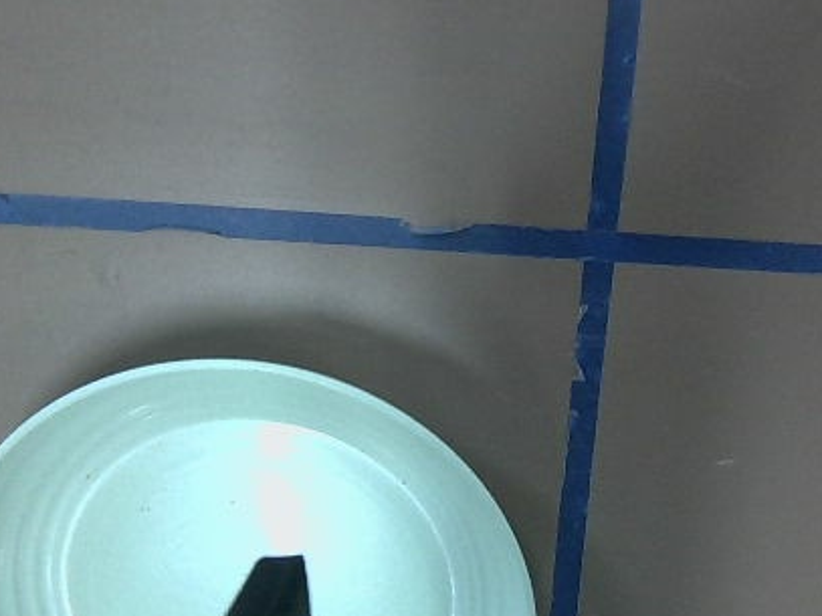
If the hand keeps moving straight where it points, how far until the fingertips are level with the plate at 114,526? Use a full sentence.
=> Along the gripper's pointing direction, the plate at 114,526 lies ahead of the fingertips by 15 cm.
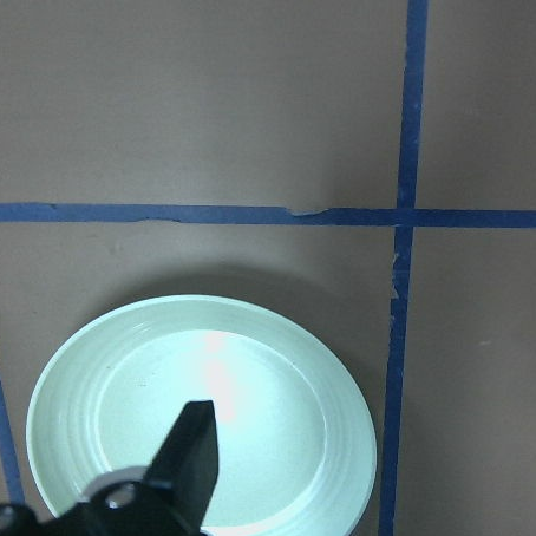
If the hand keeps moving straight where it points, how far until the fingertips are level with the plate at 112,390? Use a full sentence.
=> Along the gripper's pointing direction, the plate at 112,390 lies ahead of the fingertips by 15 cm.
